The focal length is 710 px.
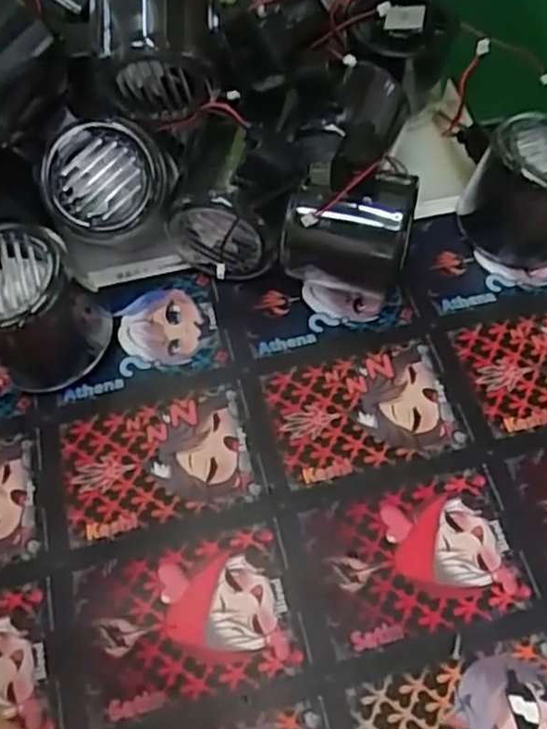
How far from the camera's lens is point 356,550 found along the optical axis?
0.289 m

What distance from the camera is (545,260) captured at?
0.362 metres

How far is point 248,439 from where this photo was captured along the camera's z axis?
0.313 metres

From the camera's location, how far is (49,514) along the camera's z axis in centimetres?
29.8

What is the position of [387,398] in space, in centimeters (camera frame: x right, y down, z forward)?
(5.1, 1.5, 32.1)

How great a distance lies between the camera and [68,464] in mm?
310

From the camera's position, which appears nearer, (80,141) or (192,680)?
(192,680)

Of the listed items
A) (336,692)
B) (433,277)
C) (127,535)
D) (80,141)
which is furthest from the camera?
(433,277)

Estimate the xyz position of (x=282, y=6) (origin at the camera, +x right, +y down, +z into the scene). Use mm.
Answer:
(5, -178, 343)

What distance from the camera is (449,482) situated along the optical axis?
0.301 metres

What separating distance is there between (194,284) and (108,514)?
0.122m

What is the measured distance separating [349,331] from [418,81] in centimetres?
16.4

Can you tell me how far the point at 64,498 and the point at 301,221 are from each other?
0.160 metres

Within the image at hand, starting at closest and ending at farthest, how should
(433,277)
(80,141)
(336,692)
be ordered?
(336,692) → (80,141) → (433,277)

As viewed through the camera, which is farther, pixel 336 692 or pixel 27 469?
pixel 27 469

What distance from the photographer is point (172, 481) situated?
0.997 ft

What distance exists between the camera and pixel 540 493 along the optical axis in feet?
0.981

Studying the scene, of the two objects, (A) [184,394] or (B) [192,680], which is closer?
(B) [192,680]

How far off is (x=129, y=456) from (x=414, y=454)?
0.123 meters

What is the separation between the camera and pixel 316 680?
0.882 feet

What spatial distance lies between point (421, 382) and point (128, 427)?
0.439 ft

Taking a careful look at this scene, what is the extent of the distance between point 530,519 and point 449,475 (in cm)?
3.6

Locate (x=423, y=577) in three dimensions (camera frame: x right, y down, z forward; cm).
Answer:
(5.9, 8.4, 28.4)
